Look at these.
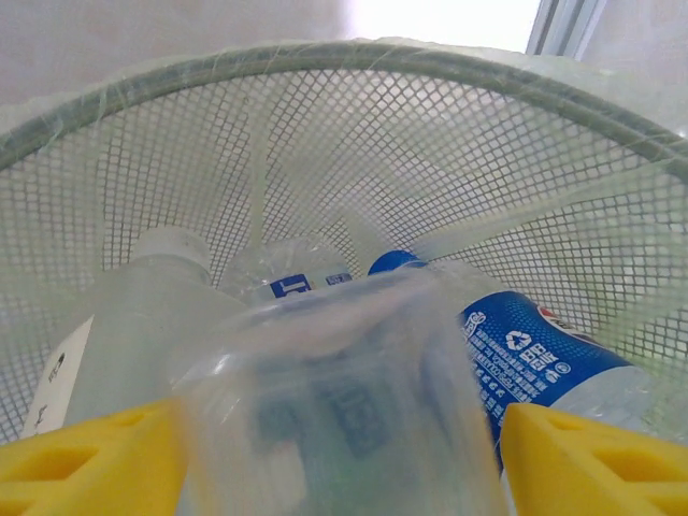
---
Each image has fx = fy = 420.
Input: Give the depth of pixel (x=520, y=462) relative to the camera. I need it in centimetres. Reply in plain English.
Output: The depth is 8.6 cm.
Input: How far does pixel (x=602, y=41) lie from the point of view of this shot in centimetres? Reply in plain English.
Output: Close to 38.3 cm.
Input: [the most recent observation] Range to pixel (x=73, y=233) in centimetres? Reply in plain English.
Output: It's 15.0 cm away.
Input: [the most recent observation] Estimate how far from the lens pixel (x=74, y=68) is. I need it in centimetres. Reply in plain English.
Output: Depth: 32.6 cm.
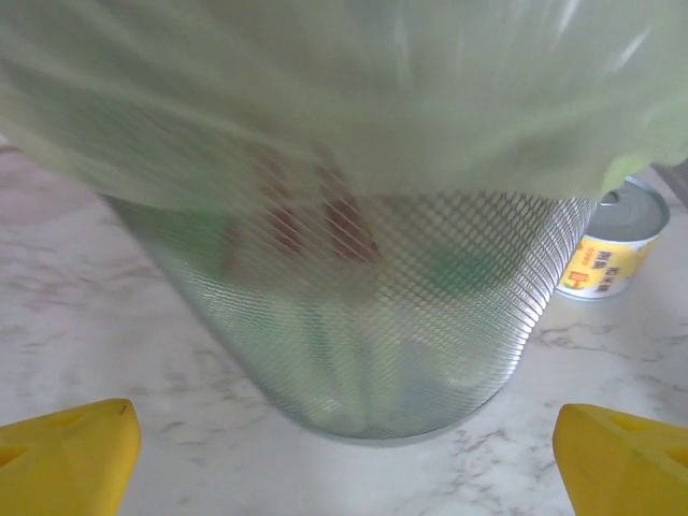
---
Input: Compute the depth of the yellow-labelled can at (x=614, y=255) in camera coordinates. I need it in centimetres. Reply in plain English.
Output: I'd say 27.4 cm.
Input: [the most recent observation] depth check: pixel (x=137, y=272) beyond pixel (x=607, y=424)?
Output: Yes.
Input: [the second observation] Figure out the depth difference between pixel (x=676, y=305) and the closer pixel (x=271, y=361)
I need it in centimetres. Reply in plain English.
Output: Around 10.7 cm, I think.
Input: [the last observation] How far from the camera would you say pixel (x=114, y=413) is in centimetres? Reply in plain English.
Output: Looks like 8.5 cm.
